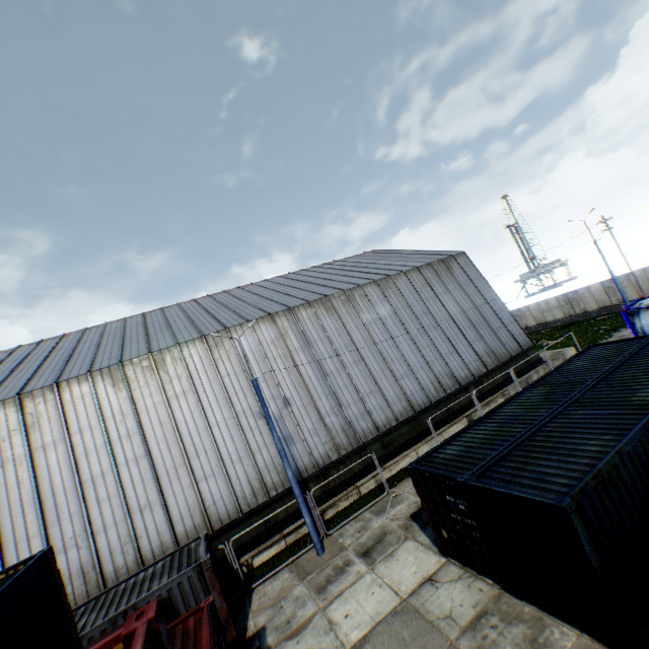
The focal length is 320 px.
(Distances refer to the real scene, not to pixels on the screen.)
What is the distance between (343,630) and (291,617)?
7.45ft

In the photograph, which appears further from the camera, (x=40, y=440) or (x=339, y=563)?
(x=40, y=440)

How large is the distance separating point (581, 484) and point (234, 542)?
14.6m

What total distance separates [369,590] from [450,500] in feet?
13.9

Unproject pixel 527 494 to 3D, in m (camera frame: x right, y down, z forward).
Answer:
(4.41, 3.68, 7.04)

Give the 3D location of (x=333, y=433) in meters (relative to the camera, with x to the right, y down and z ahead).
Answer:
(0.50, 6.27, 18.66)

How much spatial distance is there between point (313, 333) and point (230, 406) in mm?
6878

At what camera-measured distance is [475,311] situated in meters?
26.1

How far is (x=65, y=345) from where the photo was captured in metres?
22.9

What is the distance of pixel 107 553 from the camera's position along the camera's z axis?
544 inches

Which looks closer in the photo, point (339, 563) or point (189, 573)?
point (189, 573)

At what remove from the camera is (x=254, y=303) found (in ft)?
80.6

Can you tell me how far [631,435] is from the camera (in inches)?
299

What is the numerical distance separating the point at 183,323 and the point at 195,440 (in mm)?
9085

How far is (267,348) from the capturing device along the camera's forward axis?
784 inches

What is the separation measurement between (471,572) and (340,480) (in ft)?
29.7

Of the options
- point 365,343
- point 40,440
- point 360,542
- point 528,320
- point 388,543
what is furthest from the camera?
point 528,320

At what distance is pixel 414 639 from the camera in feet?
27.0

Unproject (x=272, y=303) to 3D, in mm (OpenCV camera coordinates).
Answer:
(-3792, -1509, 23562)

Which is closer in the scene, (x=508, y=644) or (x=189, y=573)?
(x=508, y=644)

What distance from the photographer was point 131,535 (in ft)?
46.9

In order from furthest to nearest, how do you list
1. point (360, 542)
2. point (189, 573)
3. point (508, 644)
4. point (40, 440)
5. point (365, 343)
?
point (365, 343) → point (40, 440) → point (360, 542) → point (189, 573) → point (508, 644)

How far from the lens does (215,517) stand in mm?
15391
